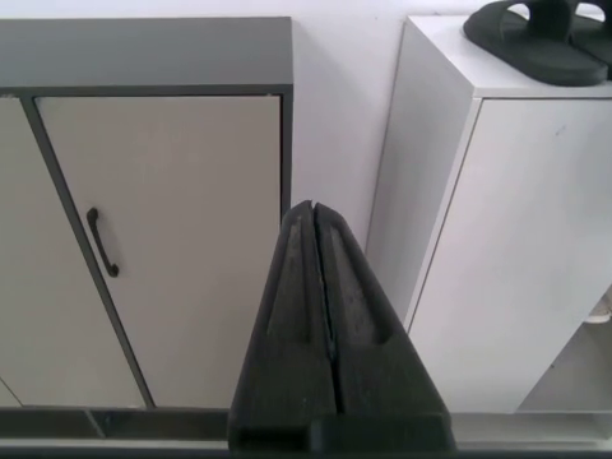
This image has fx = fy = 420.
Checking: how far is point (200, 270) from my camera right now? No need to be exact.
45 cm

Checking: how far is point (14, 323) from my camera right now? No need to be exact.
50 cm

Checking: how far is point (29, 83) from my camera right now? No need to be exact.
32 cm

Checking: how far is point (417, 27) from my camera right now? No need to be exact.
49 cm

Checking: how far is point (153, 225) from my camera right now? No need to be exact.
41 cm

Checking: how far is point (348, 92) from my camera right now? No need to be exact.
59 cm

